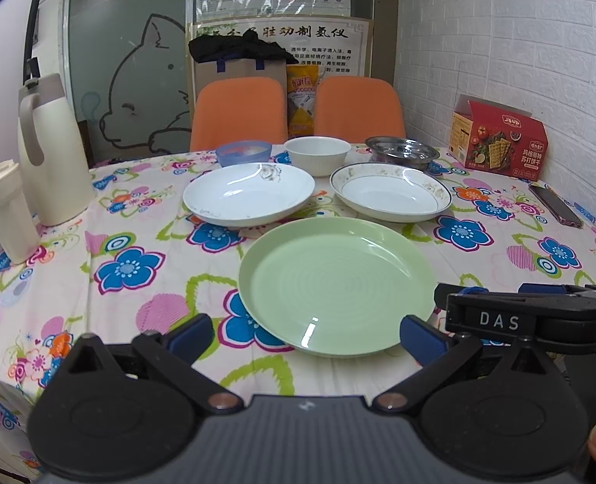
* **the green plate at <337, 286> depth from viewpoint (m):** 0.255
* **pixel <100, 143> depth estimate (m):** 1.349
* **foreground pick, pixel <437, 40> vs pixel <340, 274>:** pixel <340, 274>
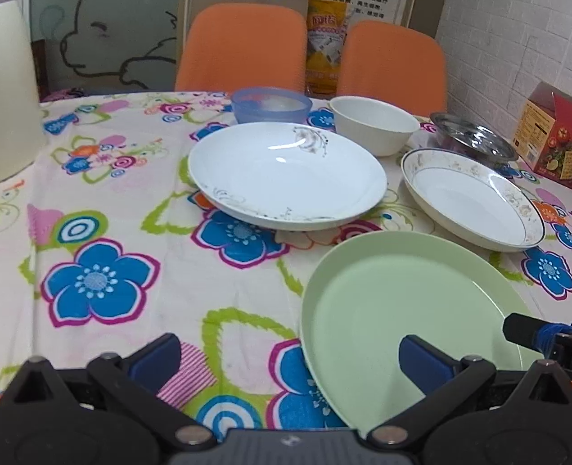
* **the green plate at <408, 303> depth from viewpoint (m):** 0.216
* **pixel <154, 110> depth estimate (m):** 0.428
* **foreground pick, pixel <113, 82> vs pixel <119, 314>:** pixel <119, 314>
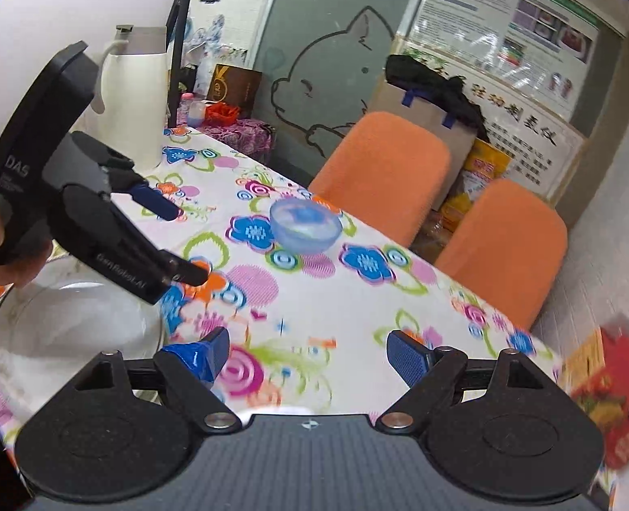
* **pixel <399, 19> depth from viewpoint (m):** 1.005
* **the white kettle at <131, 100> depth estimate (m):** 0.340
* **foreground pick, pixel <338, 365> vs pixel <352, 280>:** pixel <338, 365>
